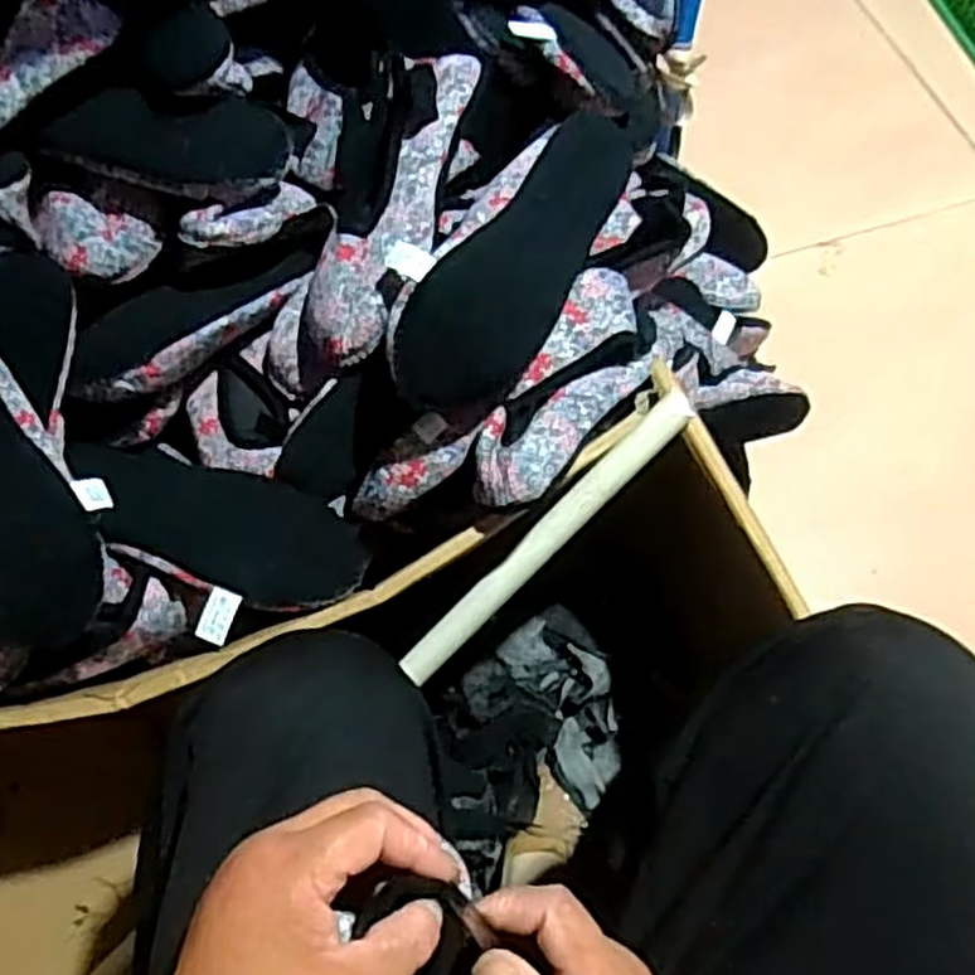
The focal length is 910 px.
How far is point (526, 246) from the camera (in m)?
0.626
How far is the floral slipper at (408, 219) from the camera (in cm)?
67.0
